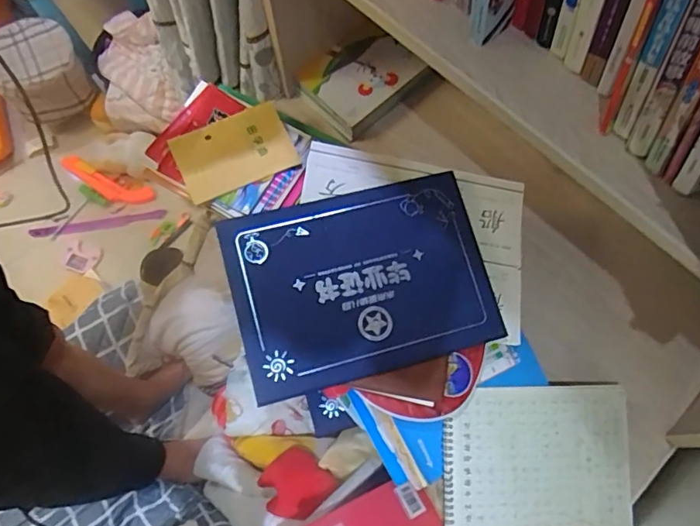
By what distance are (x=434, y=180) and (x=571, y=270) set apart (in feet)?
0.95

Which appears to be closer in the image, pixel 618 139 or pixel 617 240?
pixel 618 139

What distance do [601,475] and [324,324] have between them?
42.5 centimetres

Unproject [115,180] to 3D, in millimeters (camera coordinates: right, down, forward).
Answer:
(-838, -294, 1849)

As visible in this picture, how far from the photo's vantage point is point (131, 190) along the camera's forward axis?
73.12 inches

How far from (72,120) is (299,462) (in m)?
1.59

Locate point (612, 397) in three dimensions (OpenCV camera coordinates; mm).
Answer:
(358, 184, 705)

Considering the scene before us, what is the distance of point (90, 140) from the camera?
1.86 metres

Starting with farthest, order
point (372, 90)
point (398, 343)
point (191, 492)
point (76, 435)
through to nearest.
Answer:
point (191, 492), point (372, 90), point (76, 435), point (398, 343)

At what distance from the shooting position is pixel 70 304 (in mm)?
1710

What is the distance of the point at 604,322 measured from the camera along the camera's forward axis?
0.78 meters

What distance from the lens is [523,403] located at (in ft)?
2.22

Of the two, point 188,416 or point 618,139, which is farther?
point 188,416

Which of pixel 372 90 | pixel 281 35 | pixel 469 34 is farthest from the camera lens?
pixel 372 90

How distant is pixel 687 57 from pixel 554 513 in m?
0.55

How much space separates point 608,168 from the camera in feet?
1.62

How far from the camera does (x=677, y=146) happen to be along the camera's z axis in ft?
1.47

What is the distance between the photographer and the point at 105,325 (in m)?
1.25

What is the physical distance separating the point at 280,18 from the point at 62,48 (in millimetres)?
1282

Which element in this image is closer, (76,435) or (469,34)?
(469,34)

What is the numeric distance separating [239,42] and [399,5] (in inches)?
15.82

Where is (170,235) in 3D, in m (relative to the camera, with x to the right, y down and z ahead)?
(-0.628, -0.095, 1.810)

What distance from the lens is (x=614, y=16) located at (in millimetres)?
455
